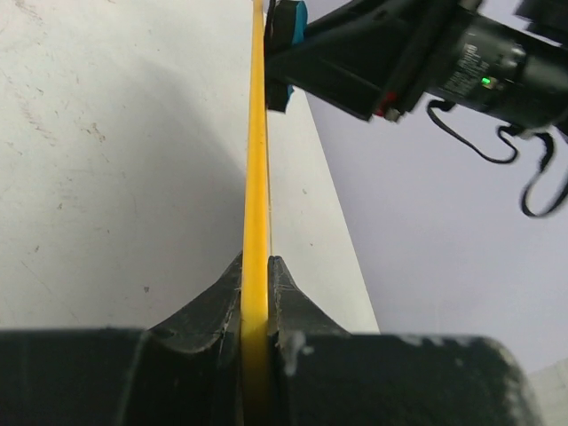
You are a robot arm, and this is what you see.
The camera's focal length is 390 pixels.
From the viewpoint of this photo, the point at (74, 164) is 26.8 cm away.
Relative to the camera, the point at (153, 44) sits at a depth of 39.7 cm.
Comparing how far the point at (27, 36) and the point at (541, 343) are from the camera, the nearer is the point at (27, 36).
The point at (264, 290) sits 9.7 cm from the camera.
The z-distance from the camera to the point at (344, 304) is 66.1 cm.
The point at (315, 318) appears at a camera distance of 8.5 cm.
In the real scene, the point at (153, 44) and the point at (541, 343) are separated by 77.9 cm, point to point.
